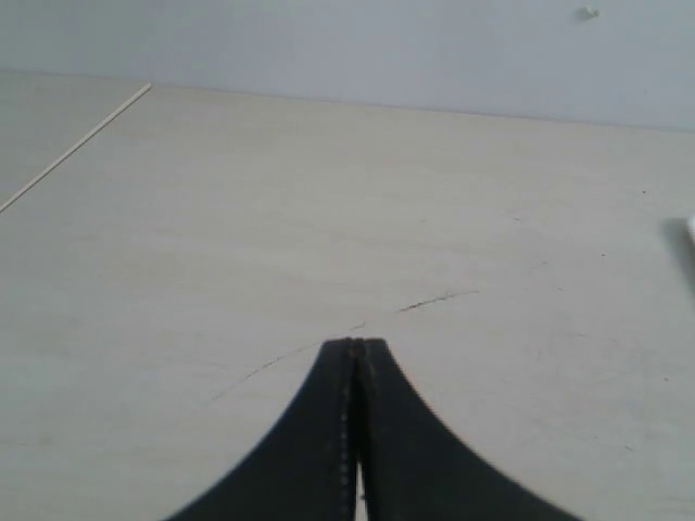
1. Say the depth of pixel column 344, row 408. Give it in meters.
About 0.09 m from the camera.
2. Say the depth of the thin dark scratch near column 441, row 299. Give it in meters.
About 0.39 m from the camera.
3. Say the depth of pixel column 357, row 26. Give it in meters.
About 0.62 m from the camera.
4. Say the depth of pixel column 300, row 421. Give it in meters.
About 0.08 m from the camera.
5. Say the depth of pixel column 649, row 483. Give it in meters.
About 0.28 m from the camera.
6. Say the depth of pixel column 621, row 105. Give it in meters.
About 0.63 m from the camera.
